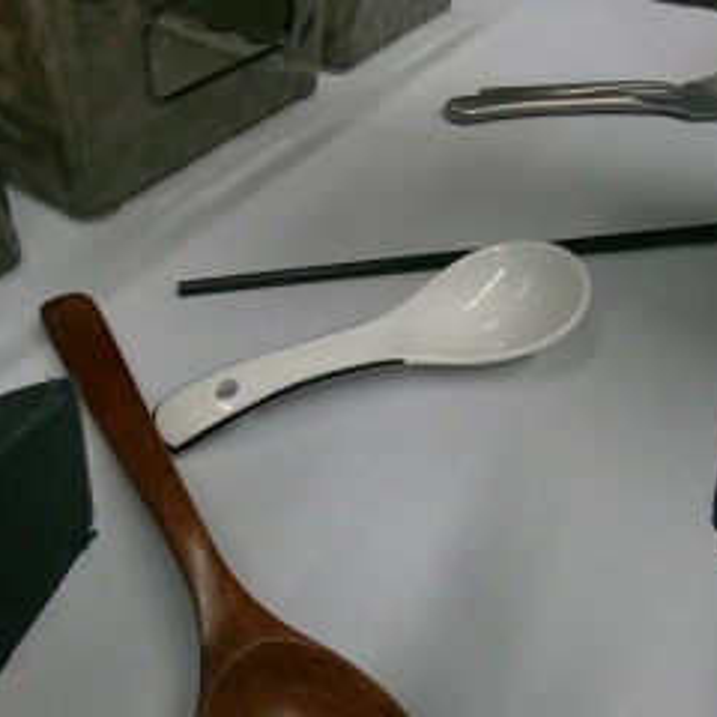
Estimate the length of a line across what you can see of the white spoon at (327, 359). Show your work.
True span ≈ 13.3 cm
Edges: (157, 417), (585, 274)
Span in pixels = √((585 − 157)² + (417 − 274)²) = 451 px
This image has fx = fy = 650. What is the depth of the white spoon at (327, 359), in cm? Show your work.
Distance from the camera = focal length × true span / span in pixels = 650 × 13.3 / 451 = 19.2 cm
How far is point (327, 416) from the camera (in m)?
0.179
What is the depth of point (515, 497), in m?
0.168
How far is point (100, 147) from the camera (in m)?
0.212
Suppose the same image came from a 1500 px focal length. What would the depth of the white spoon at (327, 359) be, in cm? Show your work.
Distance from the camera = focal length × true span / span in pixels = 1500 × 13.3 / 451 = 44.2 cm
